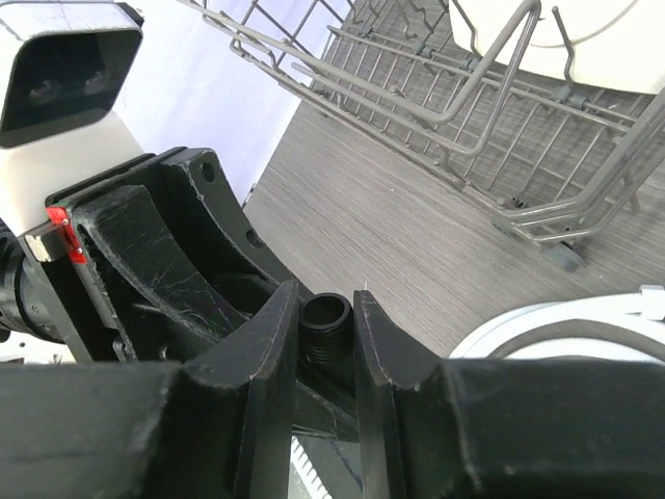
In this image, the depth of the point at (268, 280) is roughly 6.4 inches.
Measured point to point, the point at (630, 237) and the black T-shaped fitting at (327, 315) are 11.5 inches apart.
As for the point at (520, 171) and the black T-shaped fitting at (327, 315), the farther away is the point at (520, 171).
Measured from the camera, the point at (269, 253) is 6.7 inches away.
